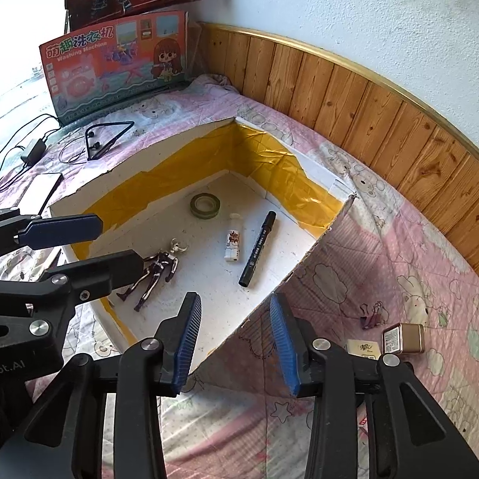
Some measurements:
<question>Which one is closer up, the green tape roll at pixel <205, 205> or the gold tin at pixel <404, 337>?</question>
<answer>the gold tin</answer>
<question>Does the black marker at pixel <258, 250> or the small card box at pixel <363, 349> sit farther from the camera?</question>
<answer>the black marker</answer>
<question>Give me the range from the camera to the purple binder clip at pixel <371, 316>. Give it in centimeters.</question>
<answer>about 28.6 cm</answer>
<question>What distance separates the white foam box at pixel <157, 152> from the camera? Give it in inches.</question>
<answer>about 11.5 in</answer>
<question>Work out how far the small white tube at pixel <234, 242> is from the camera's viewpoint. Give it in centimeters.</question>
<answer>about 33.8 cm</answer>
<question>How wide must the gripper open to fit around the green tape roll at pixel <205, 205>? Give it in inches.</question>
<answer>about 1.9 in</answer>
